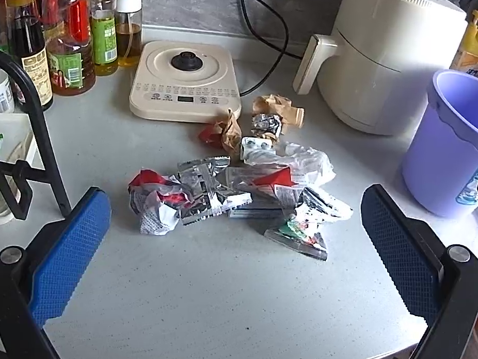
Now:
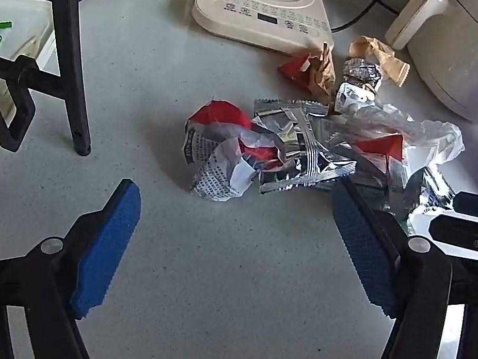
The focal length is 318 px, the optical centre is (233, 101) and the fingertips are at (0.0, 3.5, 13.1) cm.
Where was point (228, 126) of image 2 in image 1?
[151, 185]
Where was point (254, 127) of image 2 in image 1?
[167, 182]
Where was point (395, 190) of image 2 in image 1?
[286, 208]
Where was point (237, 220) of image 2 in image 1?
[174, 245]
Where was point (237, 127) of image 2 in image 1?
[156, 184]
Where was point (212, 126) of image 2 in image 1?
[143, 186]
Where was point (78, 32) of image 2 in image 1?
[48, 136]
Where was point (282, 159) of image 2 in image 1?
[190, 200]
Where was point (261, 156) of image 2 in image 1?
[175, 200]
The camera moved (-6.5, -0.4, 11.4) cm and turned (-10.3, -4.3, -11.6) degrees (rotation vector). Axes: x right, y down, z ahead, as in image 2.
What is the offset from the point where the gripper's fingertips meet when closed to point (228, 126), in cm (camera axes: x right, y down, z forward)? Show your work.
In image 1: (151, 185)
Lens distortion: too large to triangulate
Depth by eye ≈ 19.8 cm
Right of the camera = (x - centre x) · depth / focal length = (228 - 233) · 19.8 / 318 = -0.3 cm
Down from the camera = (y - centre y) · depth / focal length = (126 - 101) · 19.8 / 318 = 1.6 cm
From the fingertips = (right, down, depth) - fingertips = (-0.3, 1.6, 19.8) - (0.0, 3.5, 13.1) = (-0.3, -1.9, 6.7) cm
Between the fingers? no
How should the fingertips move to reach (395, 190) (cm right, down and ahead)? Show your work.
In image 1: (286, 208)
Lens distortion: too large to triangulate
Depth by eye ≈ 21.6 cm
Right of the camera ≈ 12.5 cm
Down from the camera ≈ 6.9 cm
From the fingertips = (right, down, depth) - fingertips = (12.5, 6.9, 21.6) - (0.0, 3.5, 13.1) = (12.5, 3.4, 8.5) cm
Between the fingers? no
